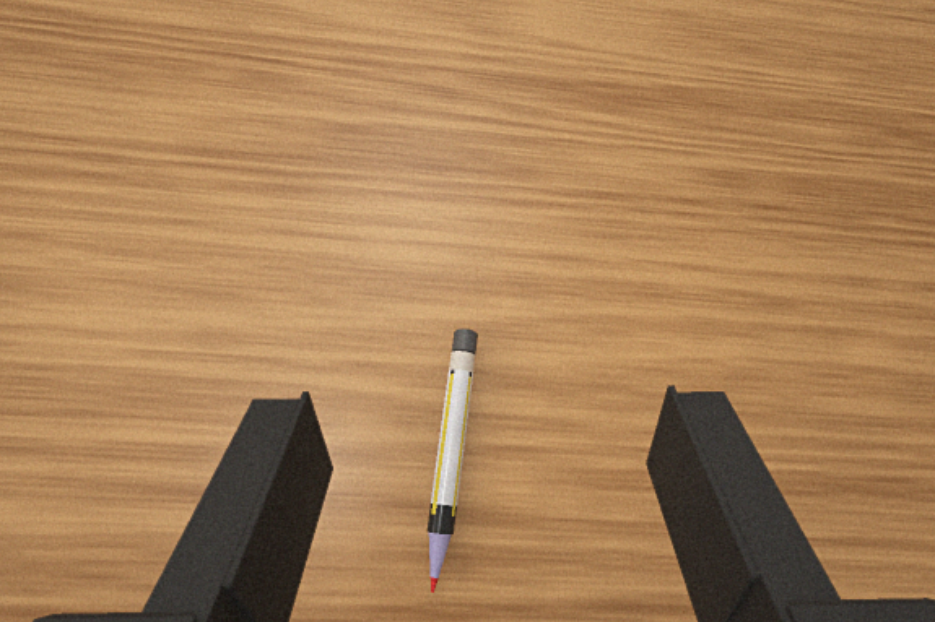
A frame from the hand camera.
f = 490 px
How far should the end effector advance along its axis to be level with the marker seen at (451,449)? Give it in millimeters. No need to be exact. Format: JSON
Answer: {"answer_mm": 76}
State the distance between the gripper fingertips and the point at (638,234). Give it in millimeters. No need to be exact. Format: JSON
Answer: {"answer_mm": 201}
I need to line up with the marker seen at (451,449). How far sideways? Give it in millimeters. No need to be exact. Format: JSON Use signs: + is right.
Answer: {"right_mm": -15}
would 81 millimeters of forward travel leave the gripper short of the point at (200,208)
Format: JSON
Answer: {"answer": true}
Do I correct left or right to get aligned with the point at (200,208)? Format: JSON
Answer: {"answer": "left"}
